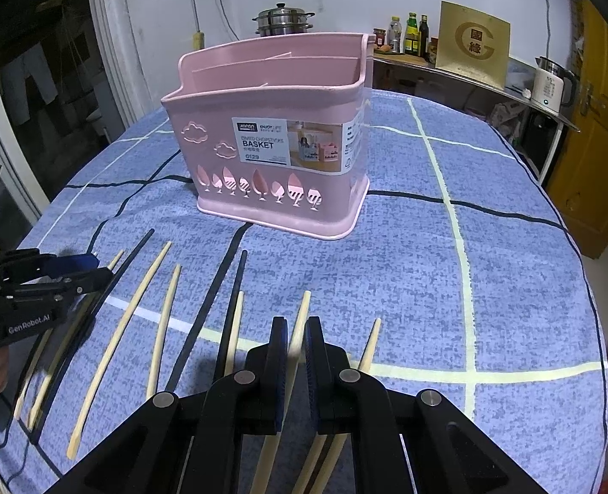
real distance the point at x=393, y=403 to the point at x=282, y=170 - 0.147 m.
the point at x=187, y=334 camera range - 0.146 m.
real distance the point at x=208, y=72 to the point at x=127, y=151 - 0.302 m.
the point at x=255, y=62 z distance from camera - 0.156 m.
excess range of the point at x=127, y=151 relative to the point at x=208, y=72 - 0.193 m.
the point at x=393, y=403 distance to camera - 0.067 m.
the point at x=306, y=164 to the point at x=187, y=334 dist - 0.129 m.
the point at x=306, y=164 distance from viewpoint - 0.157 m.
